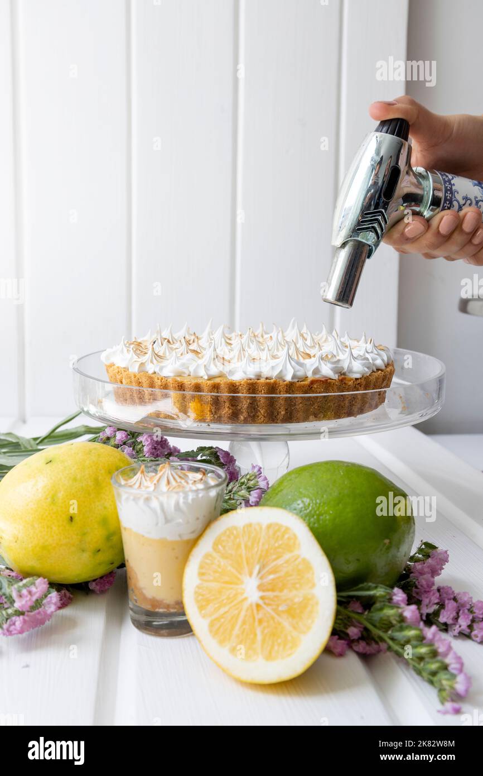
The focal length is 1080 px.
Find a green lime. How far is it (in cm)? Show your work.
Position in the image: (350, 518)
Edge pixels: (291, 470), (405, 563)
Size in pixels = √((405 − 291)² + (563 − 470)²) = 147 px
Physical size ≈ 7.9 cm
Distance from the camera = focal length × physical size / size in pixels = 1080 × 7.9 / 147 = 58.0 cm
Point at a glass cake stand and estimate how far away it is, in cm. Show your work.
Position in the image: (252, 410)
Edge pixels: (82, 410), (442, 403)
Size in pixels = √((442 − 82)² + (410 − 403)²) = 360 px
Physical size ≈ 24.0 cm
Distance from the camera = focal length × physical size / size in pixels = 1080 × 24.0 / 360 = 72.0 cm
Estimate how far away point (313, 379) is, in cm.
74.7
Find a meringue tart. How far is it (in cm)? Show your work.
Position in the image: (252, 374)
Edge pixels: (106, 369), (390, 376)
Size in pixels = √((390 − 106)² + (376 − 369)²) = 284 px
Physical size ≈ 19.9 cm
Distance from the camera = focal length × physical size / size in pixels = 1080 × 19.9 / 284 = 75.7 cm
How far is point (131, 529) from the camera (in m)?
0.568
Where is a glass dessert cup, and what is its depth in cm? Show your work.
Position in the image: (163, 535)
Edge pixels: (150, 633), (174, 463)
Size in pixels = √((174 − 150)² + (633 − 463)²) = 172 px
Physical size ≈ 9.0 cm
Distance from the camera = focal length × physical size / size in pixels = 1080 × 9.0 / 172 = 56.5 cm
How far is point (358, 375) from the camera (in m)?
0.770
